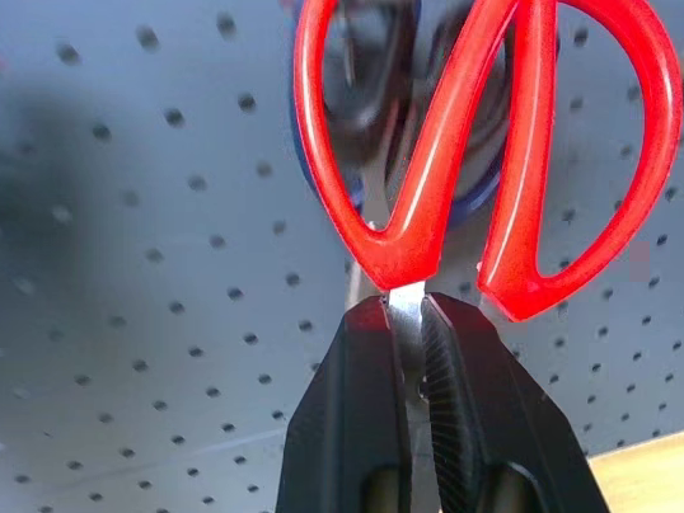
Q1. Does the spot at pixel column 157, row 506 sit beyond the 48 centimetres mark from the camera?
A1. No.

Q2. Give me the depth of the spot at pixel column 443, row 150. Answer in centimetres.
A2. 8.5 centimetres.

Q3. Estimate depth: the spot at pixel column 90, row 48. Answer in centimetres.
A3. 15.8 centimetres.

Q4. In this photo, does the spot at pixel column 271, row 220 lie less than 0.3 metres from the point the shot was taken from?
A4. Yes.

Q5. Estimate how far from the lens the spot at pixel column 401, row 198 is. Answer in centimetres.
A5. 8.8 centimetres.

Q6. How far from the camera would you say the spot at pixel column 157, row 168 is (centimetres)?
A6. 17.7 centimetres.

